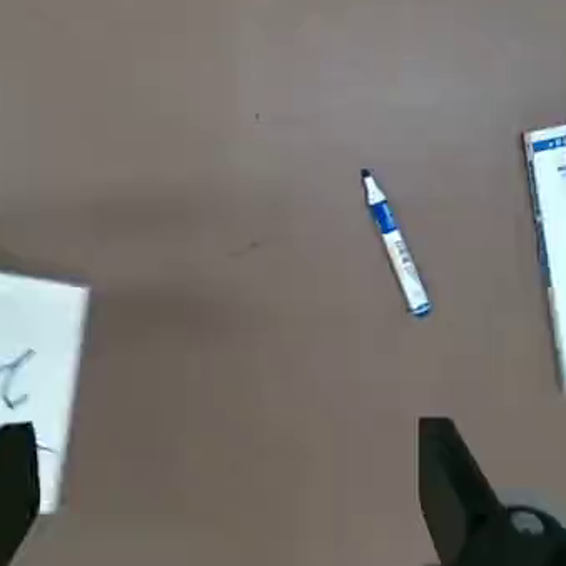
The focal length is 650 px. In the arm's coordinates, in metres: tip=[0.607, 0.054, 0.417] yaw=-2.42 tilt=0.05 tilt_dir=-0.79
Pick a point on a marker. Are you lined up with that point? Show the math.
Marker: at (398, 252)
Going straight down, the gripper lands at: (262, 226)
Gap right in the image ~ 0.117 m
Gap up in the image ~ -0.023 m
Image right, in the arm's axes = (cos(yaw), sin(yaw)) = (cos(-2.42), sin(-2.42)) = (-0.751, -0.661)
Image up, in the arm's axes = (-sin(yaw), cos(yaw)) = (0.661, -0.751)
Move = gap right * image right + gap up * image up = 0.117 * (-0.751, -0.661) + (-0.023) * (0.661, -0.751) = (-0.103, -0.060) m
Goal = tip + move = (0.607, 0.054) + (-0.103, -0.060) = (0.504, -0.006) m
Distance to move = sqrt((-0.103)**2 + (-0.060)**2) = 0.119 m
Lined up (within 0.02 m)? 0.119 >= 0.02, so no
